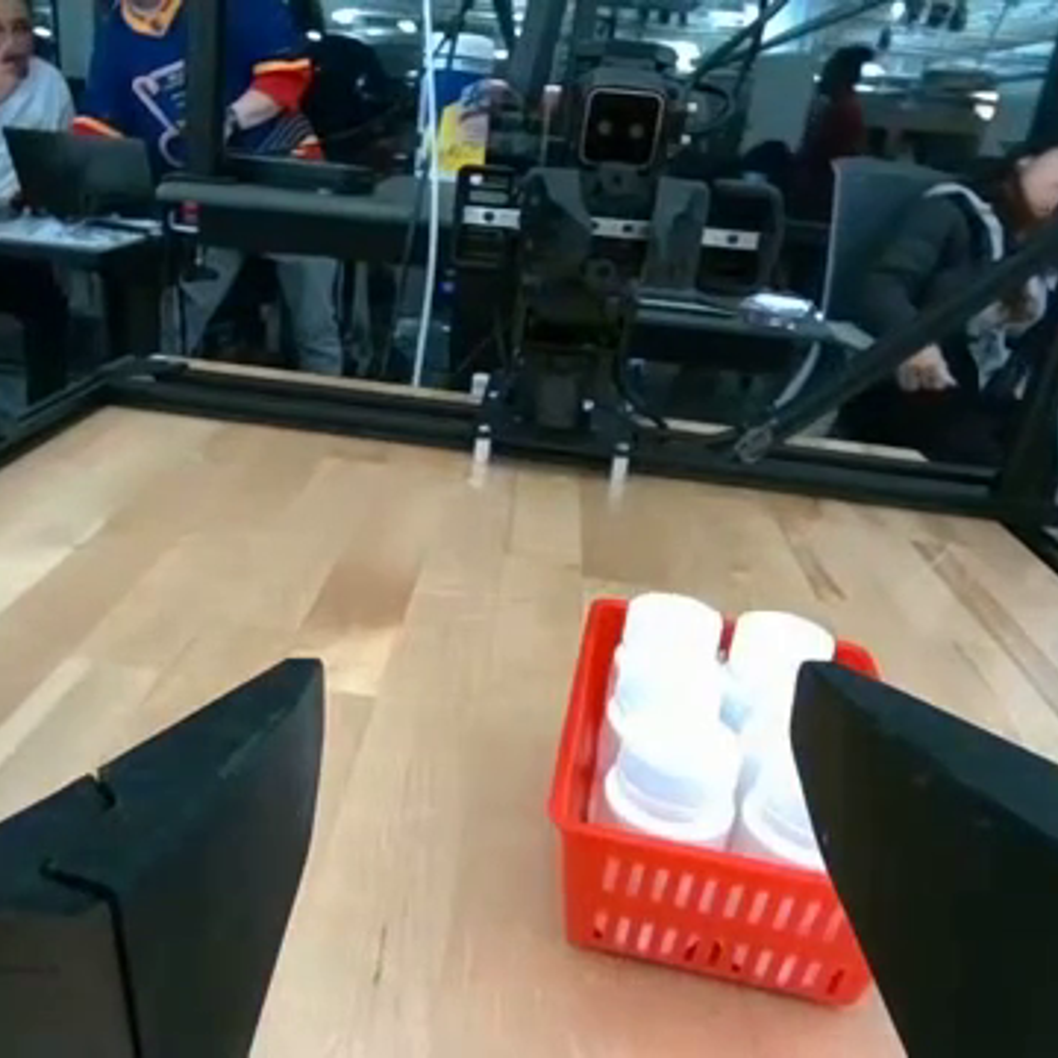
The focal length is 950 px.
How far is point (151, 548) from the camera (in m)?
0.552
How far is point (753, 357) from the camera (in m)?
1.110
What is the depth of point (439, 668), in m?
0.461
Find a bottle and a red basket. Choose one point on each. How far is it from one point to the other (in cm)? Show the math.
Bottle: pixel (668, 780), depth ≈ 29.4 cm
Red basket: pixel (709, 912), depth ≈ 28.7 cm
Offset in the image plane ≈ 4.0 cm
Depth offset = 29.4 - 28.7 = 0.7 cm
Total distance = √(offset in the image plane² + depth offset²) = √(4.0² + 0.7²) = 4.1 cm
